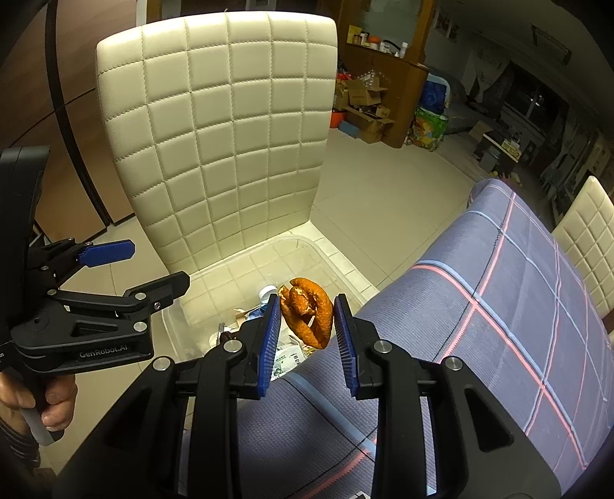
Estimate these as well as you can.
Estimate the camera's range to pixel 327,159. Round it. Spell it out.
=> One hundred sixty-nine centimetres.
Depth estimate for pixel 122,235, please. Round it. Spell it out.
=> One hundred six centimetres.
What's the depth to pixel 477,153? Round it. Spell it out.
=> Two hundred thirty-seven centimetres.
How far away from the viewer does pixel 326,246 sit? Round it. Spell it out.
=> Sixty centimetres.
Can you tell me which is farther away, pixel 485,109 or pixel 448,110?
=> Pixel 485,109.
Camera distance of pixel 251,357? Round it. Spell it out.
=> Seven centimetres.
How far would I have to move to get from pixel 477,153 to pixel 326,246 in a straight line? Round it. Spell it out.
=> Three hundred eleven centimetres.
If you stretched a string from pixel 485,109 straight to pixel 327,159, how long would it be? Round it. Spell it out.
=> Four hundred eighty-four centimetres.
